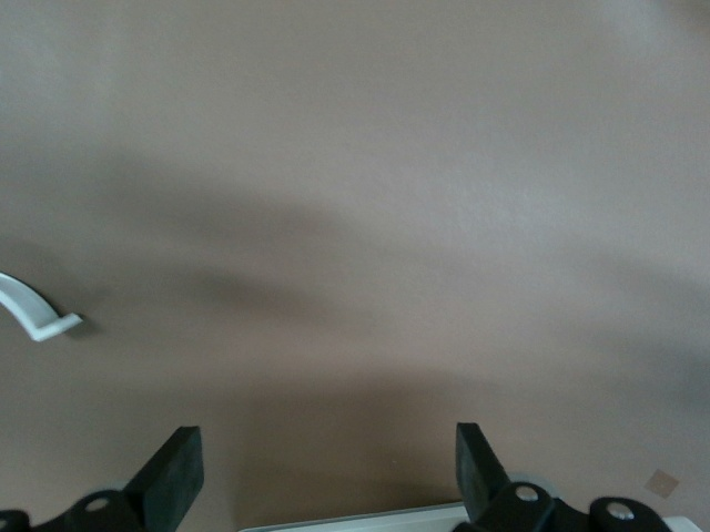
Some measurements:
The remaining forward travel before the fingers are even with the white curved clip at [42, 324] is 18.2 centimeters.
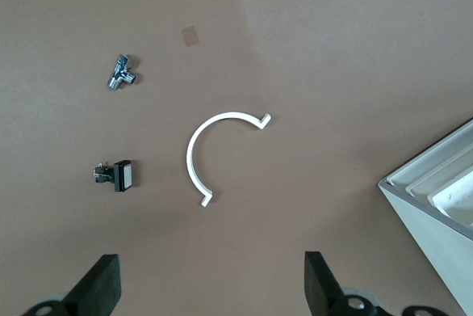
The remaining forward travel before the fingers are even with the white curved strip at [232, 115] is 38.7 centimeters.
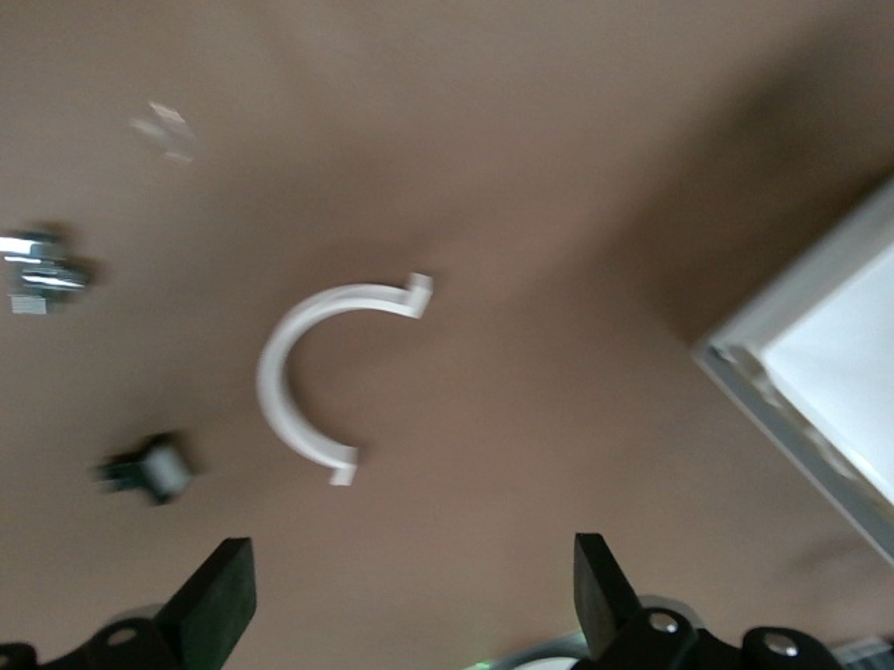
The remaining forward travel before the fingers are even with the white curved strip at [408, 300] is 24.0 centimeters.
